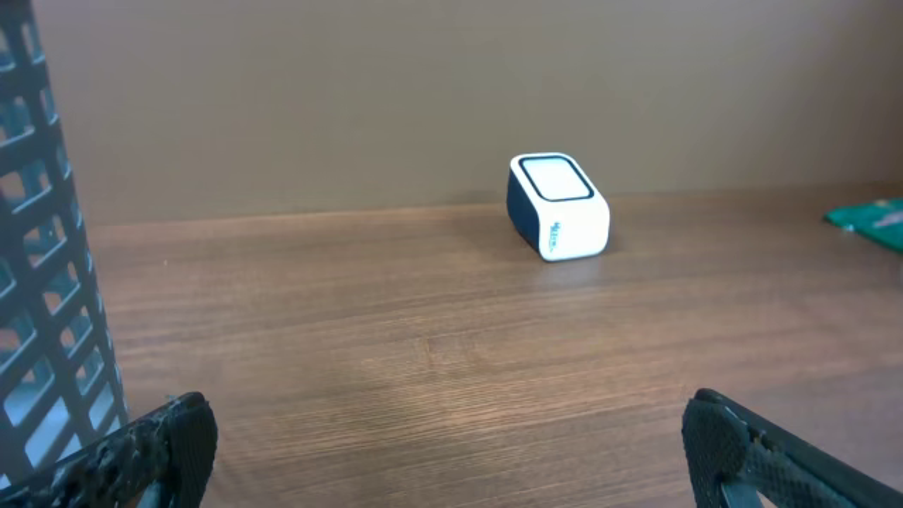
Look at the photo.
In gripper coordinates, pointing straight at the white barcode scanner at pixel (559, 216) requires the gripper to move down.
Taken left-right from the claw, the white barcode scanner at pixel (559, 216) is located 0.114 metres right.
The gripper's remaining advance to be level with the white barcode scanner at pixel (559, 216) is 0.394 metres.
